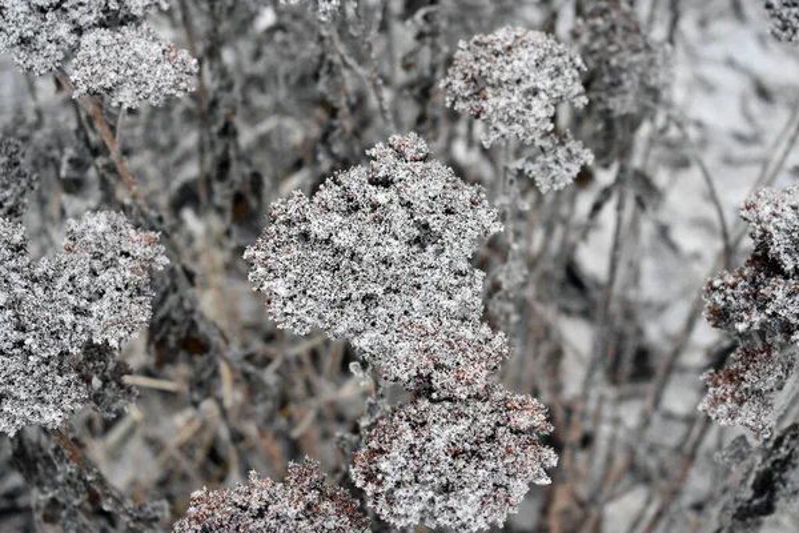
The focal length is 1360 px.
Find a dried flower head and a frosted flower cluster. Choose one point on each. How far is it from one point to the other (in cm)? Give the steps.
Dried flower head: at (376, 251), depth ~ 39.4 cm
Frosted flower cluster: at (410, 333), depth ~ 39.0 cm
Difference across the image ~ 2.6 cm
Depth difference = 39.4 - 39.0 = 0.4 cm
Distance = sqrt(difference across the image**2 + depth difference**2) = sqrt(2.6**2 + 0.4**2) = 2.6 cm
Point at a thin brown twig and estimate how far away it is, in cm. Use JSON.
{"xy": [107, 137], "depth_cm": 45.2}
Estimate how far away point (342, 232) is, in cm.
39.5
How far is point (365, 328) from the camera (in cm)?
39.2
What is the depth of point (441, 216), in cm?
39.9
